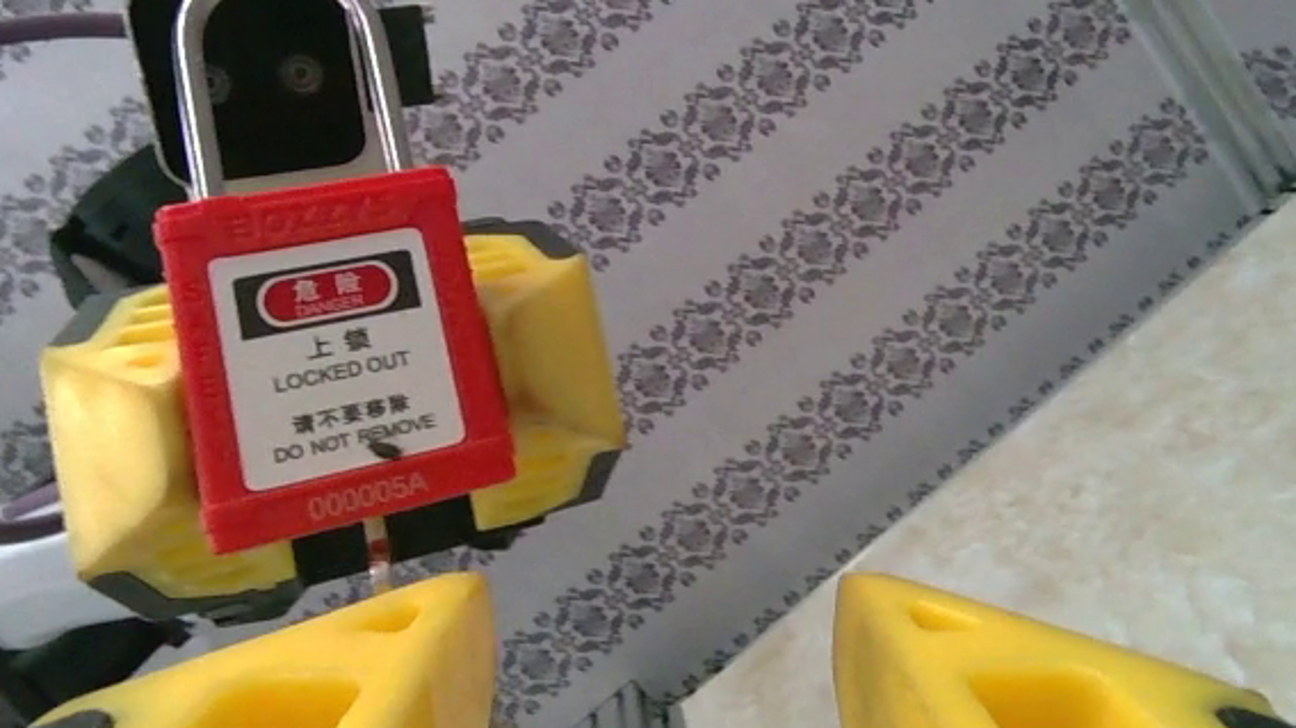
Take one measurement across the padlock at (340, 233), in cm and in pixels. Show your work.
Real span ~ 3.7 cm
Edge pixels: (168, 268), (455, 211)
Apparent span = sqrt((455 - 168)**2 + (268 - 211)**2) = 293 px
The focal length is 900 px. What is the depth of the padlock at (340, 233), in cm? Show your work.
Depth = focal length * real span / apparent span = 900 * 3.7 / 293 = 11.4 cm
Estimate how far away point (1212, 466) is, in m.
0.549
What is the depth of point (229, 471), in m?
0.110
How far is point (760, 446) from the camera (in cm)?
78.7
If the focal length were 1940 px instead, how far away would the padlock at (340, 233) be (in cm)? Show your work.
Depth = focal length * real span / apparent span = 1940 * 3.7 / 293 = 24.5 cm
